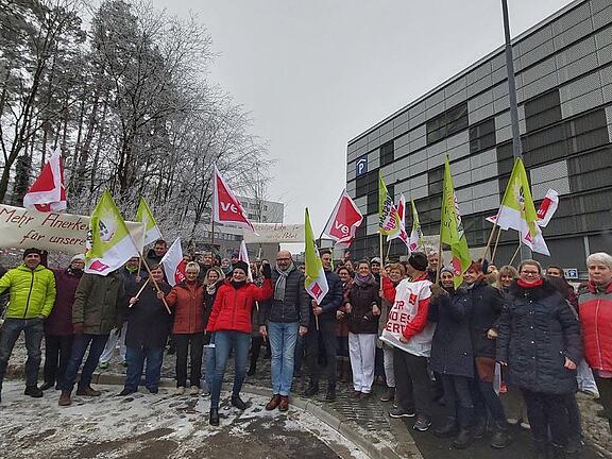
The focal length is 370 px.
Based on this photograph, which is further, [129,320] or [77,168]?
[77,168]

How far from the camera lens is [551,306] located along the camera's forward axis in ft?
11.4

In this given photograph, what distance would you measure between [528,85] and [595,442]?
97.6 ft

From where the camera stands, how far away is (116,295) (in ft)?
19.2

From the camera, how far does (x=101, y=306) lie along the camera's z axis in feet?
18.6

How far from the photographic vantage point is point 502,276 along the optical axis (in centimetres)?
513

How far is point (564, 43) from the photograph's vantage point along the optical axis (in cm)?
2462

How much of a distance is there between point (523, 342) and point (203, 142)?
18140 millimetres

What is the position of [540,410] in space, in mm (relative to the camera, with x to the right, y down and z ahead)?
(2323, 1792, 3537)

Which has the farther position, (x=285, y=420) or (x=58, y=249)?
(x=58, y=249)

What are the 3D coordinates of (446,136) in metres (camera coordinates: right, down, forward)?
(13.27, -8.73, 33.97)

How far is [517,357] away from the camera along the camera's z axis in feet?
11.7

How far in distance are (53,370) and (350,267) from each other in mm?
5234

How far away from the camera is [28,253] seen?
5717 mm

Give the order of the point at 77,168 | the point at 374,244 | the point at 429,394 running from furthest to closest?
the point at 374,244 → the point at 77,168 → the point at 429,394

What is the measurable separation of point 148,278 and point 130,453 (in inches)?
115

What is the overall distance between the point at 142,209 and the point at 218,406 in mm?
3357

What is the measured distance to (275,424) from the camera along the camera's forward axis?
15.2 feet

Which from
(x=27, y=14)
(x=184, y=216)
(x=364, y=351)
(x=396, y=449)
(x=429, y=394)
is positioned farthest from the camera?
(x=184, y=216)

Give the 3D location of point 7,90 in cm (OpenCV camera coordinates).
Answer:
(-1031, -481, 1324)

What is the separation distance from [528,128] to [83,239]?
29679 millimetres

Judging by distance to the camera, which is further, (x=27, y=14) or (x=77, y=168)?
(x=77, y=168)

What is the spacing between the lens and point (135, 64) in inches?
639
